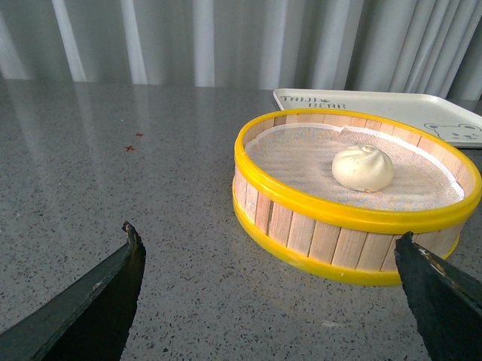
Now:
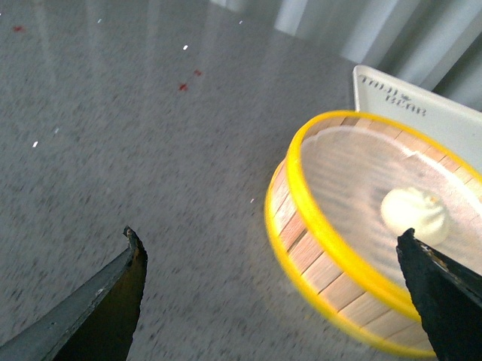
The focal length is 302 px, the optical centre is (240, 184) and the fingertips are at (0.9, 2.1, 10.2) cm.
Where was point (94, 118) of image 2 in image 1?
[53, 194]
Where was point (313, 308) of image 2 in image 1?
[310, 273]
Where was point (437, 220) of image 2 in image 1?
[379, 161]
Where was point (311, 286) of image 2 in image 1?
[298, 251]
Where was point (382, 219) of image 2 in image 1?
[337, 182]
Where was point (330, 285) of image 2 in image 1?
[313, 239]
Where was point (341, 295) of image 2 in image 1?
[325, 244]
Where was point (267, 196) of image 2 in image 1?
[234, 202]
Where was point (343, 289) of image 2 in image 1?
[324, 237]
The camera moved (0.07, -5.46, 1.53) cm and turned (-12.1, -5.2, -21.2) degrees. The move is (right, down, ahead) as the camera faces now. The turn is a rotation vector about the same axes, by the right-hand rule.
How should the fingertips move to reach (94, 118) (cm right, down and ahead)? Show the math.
Match in image 1: (53, 194)
Lens distortion: small
With the camera's turn undone = (53, 194) rotated by (12.1, 5.2, 21.2) degrees = (103, 69)
Shift in y = 69 - 118 = -49 px
Pixels from centre = 69 - 184 = -115 px
Depth = (focal length · move down - pixels from centre · move ahead) / shift = (302 · (-5.46) - (-115) · 1.53) / (-49) = (-1648.92 - (-175.95)) / (-49) = -1472.97 / (-49) = 30.1 cm
Right of the camera ≈ -14.7 cm
Down from the camera ≈ -6.7 cm
Offset = (right, down, depth) - fingertips = (-14.7, -6.7, 30.1) - (0.9, 2.1, 10.2) = (-15.6, -8.8, 19.9) cm
Would the fingertips close on that exact spot? no
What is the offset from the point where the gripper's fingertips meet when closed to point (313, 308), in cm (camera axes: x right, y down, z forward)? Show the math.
Match in image 1: (310, 273)
Lens distortion: small
With the camera's turn undone = (310, 273) rotated by (12.1, 5.2, 21.2) degrees = (310, 233)
Shift in y = 233 - 308 = -75 px
Pixels from centre = 233 - 184 = 49 px
Depth = (focal length · move down - pixels from centre · move ahead) / shift = (302 · (-5.46) - 49 · 1.53) / (-75) = (-1648.92 - 74.97) / (-75) = -1723.89 / (-75) = 23.0 cm
Right of the camera = (x - centre x) · depth / focal length = (313 - 240) · 23.0 / 302 = 5.6 cm
Down from the camera = (y - centre y) · depth / focal length = (308 - 184) · 23.0 / 302 = 9.4 cm
Offset = (right, down, depth) - fingertips = (5.6, 9.4, 23.0) - (0.9, 2.1, 10.2) = (4.7, 7.3, 12.8) cm
Would the fingertips close on that exact spot? no
